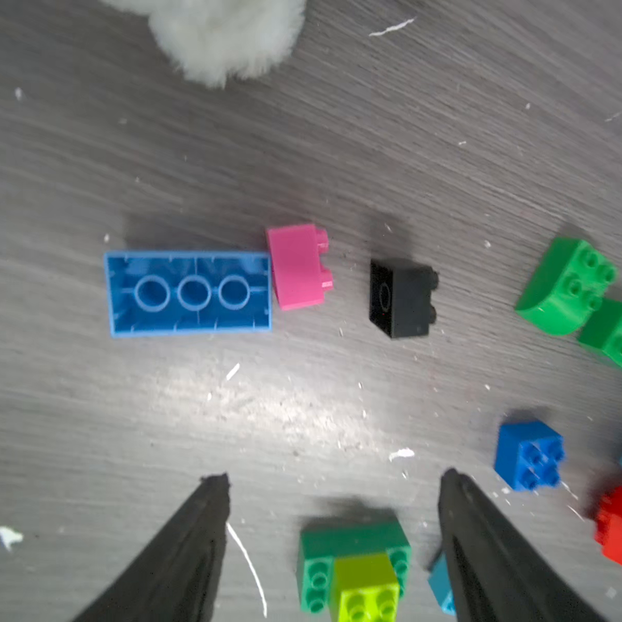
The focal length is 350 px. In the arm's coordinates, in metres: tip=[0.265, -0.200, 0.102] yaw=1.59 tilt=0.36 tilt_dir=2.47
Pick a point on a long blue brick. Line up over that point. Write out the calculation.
Long blue brick: pixel (189, 293)
Where the gripper would land: (289, 367)
Offset right in the image ≈ -0.043 m
Offset up in the image ≈ 0.043 m
Image right, in the arm's axes = (cos(yaw), sin(yaw)) = (cos(1.59), sin(1.59)) = (-0.019, 1.000)
Image up, in the arm's axes = (-sin(yaw), cos(yaw)) = (-1.000, -0.019)
Move = offset right * image right + offset up * image up = -0.043 * (-0.019, 1.000) + 0.043 * (-1.000, -0.019) = (-0.042, -0.044) m
Target = tip + move = (0.265, -0.200) + (-0.042, -0.044) = (0.223, -0.244) m
Length of the move = sqrt((-0.042)^2 + (-0.044)^2) = 0.061 m
Lined up already (within 0.02 m)? 0.061 >= 0.02, so no
